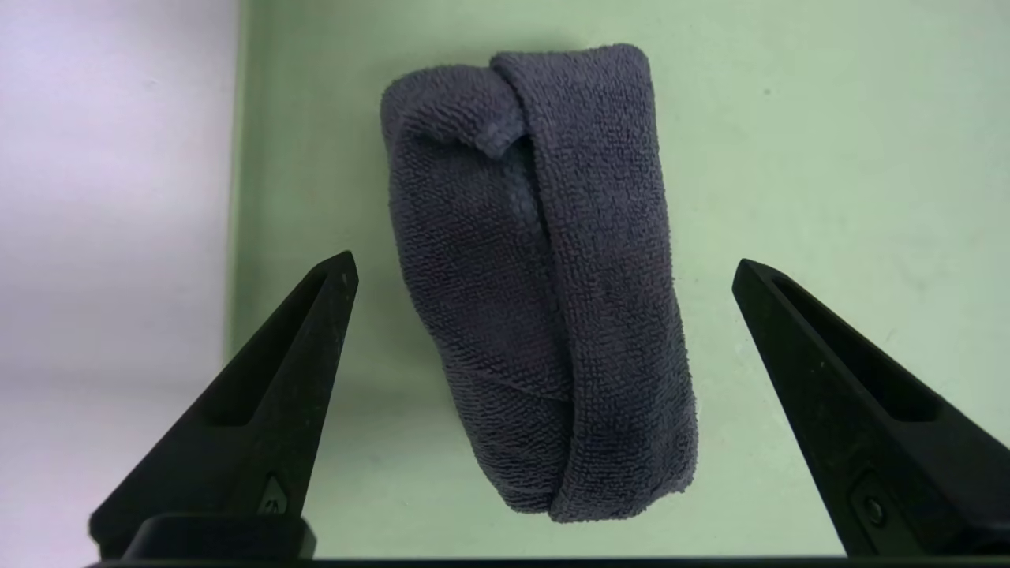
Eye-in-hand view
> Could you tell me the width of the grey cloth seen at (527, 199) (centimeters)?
About 6 cm.
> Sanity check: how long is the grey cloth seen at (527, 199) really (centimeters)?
It comes to about 11 cm.
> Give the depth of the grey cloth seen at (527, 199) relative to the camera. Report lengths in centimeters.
Looks like 11 cm.
